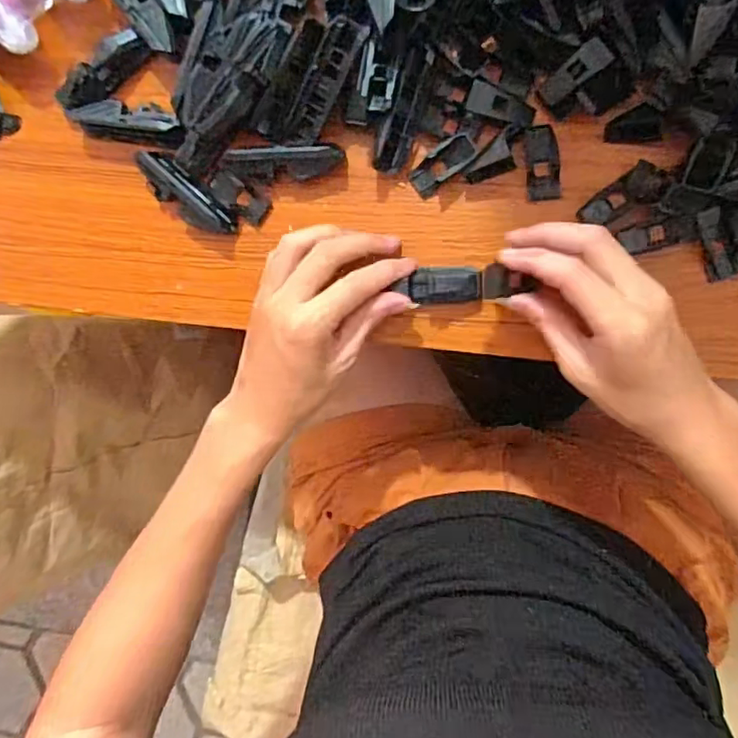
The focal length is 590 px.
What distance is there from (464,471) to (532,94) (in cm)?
28.3

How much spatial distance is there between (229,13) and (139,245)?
0.153 m

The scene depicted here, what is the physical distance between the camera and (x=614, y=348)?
0.897 feet

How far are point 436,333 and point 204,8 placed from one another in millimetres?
234

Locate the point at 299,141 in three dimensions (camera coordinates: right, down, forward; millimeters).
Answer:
(-41, -137, 344)

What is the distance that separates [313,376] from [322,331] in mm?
28

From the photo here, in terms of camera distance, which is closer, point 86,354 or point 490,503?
point 490,503

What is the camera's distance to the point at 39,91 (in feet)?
1.248

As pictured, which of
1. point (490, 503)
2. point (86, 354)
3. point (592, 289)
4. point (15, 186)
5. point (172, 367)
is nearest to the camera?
point (592, 289)

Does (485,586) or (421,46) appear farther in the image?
(485,586)

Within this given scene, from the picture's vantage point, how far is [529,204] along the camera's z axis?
335 millimetres

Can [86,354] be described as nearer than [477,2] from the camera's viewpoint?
No

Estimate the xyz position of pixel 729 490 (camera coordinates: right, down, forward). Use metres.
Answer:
(0.182, 0.060, 0.298)

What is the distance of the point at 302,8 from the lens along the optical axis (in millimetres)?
329

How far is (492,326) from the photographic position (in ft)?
1.139

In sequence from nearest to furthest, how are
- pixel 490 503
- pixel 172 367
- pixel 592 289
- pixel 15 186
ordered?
pixel 592 289, pixel 15 186, pixel 490 503, pixel 172 367

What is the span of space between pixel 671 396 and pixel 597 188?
122mm

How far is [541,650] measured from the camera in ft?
1.156

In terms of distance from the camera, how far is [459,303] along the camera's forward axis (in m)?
0.350

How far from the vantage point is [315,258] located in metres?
0.323

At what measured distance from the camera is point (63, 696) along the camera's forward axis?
32.2cm

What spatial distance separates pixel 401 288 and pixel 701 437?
17.3cm

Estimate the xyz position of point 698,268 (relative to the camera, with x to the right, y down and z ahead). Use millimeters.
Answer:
(186, -57, 323)
